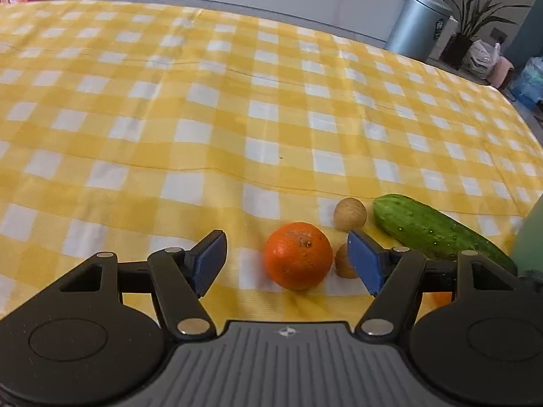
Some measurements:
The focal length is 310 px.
**Question:** the orange how wide
(Unit: centimetres)
**Answer:** Approx. 4.4 centimeters

**Question:** Order the grey bin and the cloth-covered table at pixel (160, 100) by distance to the camera: which is closest?
**Answer:** The cloth-covered table

**Question:** Of the two, the orange and the cucumber, which is closest to the camera?
**Answer:** The orange

